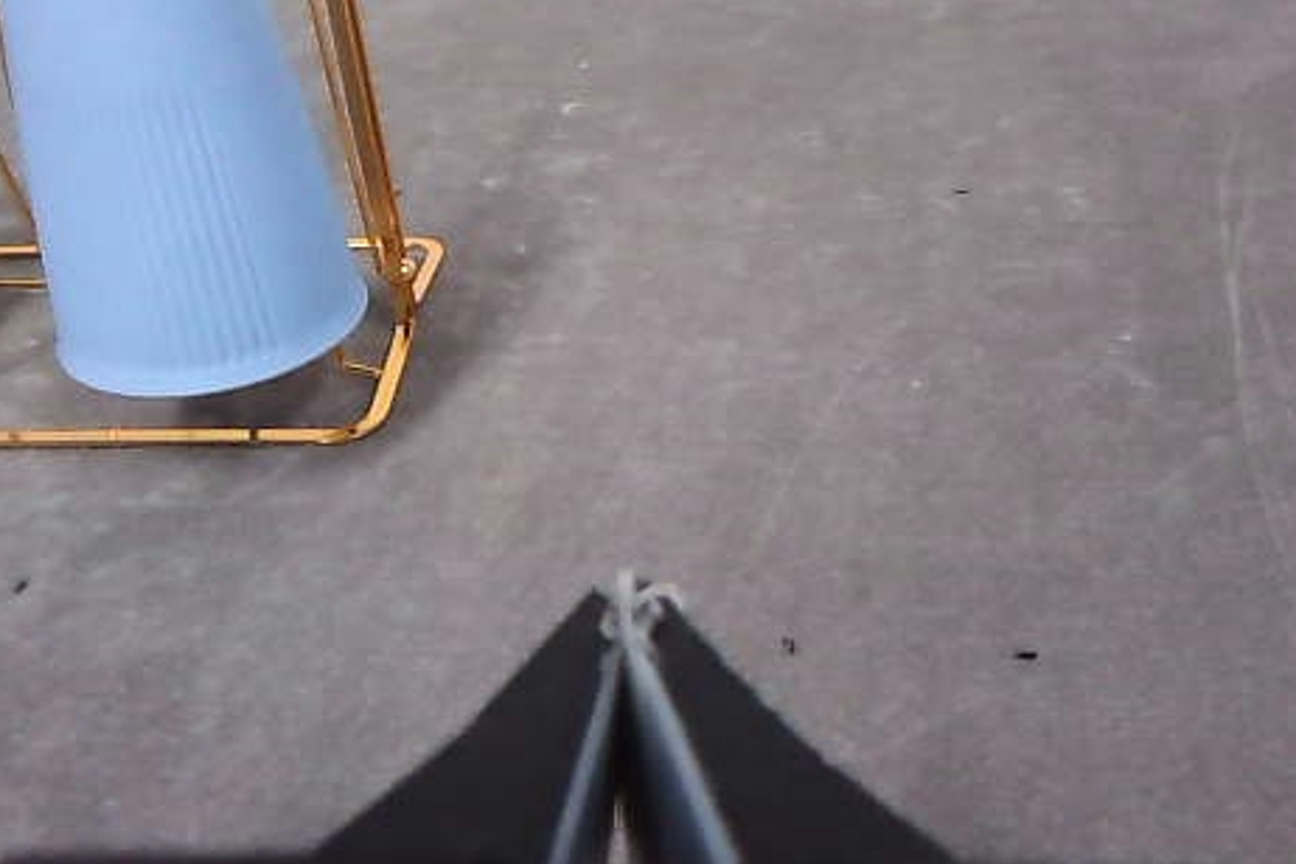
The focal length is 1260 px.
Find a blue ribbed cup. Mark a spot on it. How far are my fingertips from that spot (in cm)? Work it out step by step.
Where the fingertips would meet: pixel (647, 678), depth ≈ 12.3 cm
Blue ribbed cup: pixel (194, 231), depth ≈ 30.6 cm
Forward = object depth − fingertip depth = 30.6 − 12.3 = 18.3 cm
Right of the fingertips ≈ -10.7 cm
Down from the fingertips ≈ -6.4 cm
Total distance = √(forward² + right² + down²) = √(18.3² + (-10.7)² + (-6.4)²) = 22.1 cm
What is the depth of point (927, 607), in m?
0.30
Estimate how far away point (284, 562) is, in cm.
32.7
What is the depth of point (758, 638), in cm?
29.6
